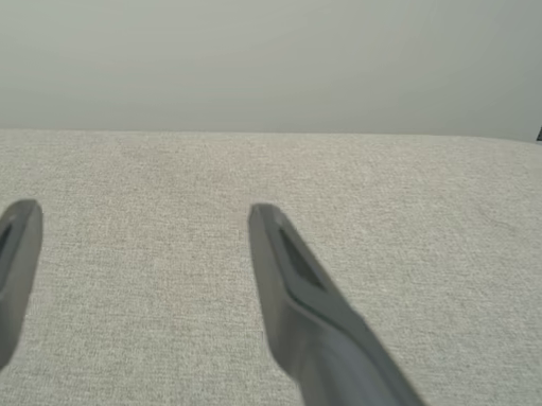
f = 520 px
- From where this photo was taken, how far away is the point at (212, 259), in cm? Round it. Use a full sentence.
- By my estimate, the point at (212, 259) is 31 cm from the camera.
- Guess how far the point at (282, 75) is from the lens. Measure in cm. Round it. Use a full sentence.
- In camera coordinates, the point at (282, 75) has a depth of 64 cm.
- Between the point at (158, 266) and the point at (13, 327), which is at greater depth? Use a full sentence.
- Of the point at (158, 266) and the point at (13, 327), the one with the larger depth is the point at (158, 266).
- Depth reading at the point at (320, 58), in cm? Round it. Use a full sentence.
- Measured from the camera, the point at (320, 58) is 63 cm away.
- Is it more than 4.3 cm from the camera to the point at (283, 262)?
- yes
